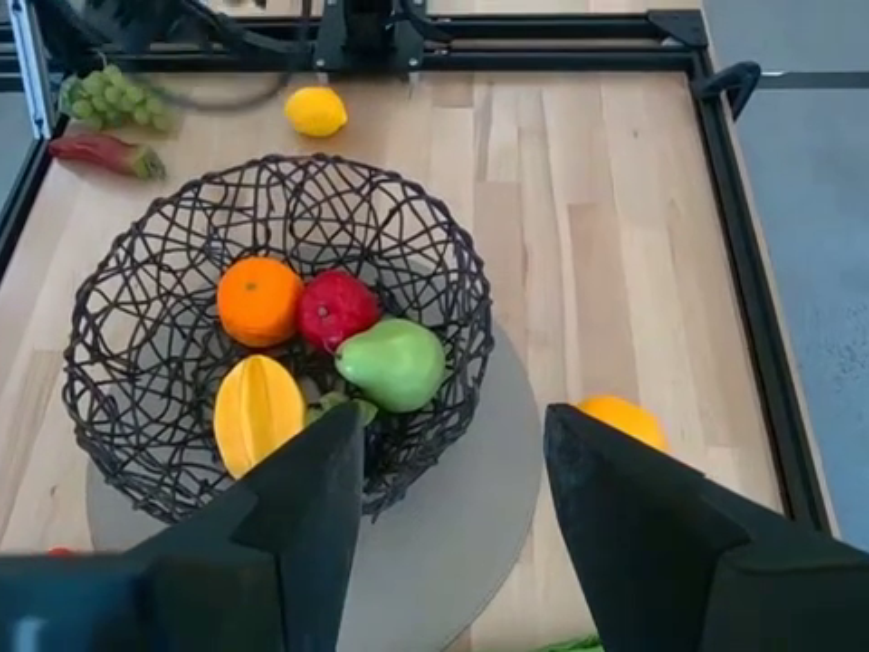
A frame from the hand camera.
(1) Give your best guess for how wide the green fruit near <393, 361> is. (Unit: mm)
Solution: 72mm
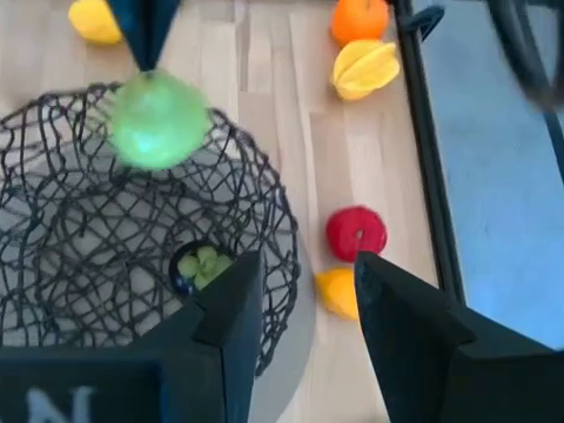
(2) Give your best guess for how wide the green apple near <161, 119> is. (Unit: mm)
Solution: 71mm
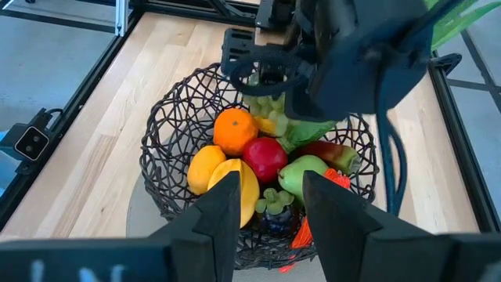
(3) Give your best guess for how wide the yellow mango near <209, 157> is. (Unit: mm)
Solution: 36mm
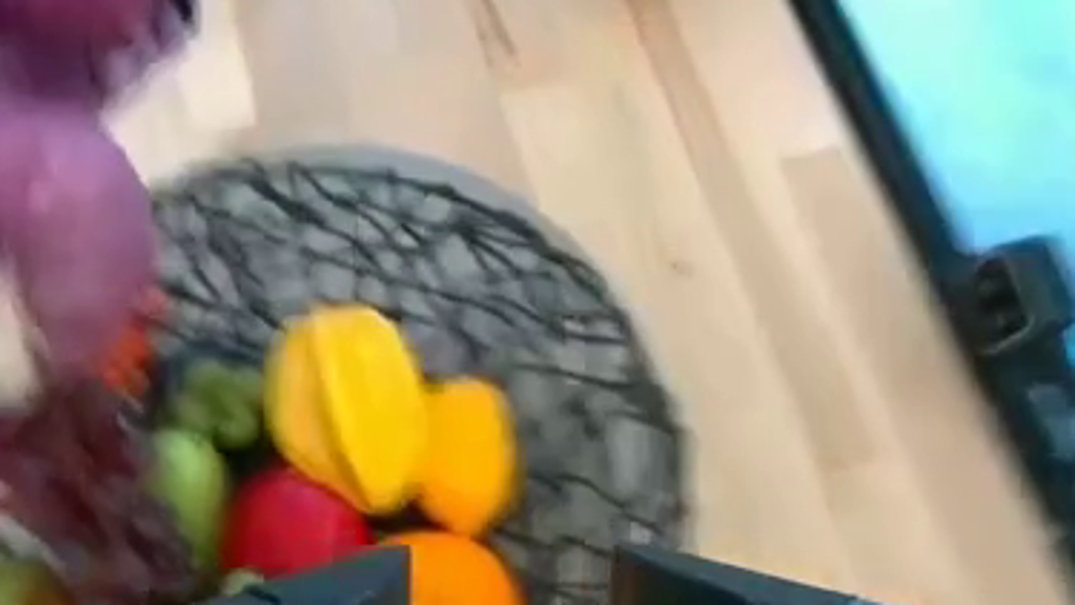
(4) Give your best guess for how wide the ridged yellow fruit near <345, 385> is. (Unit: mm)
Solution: 74mm
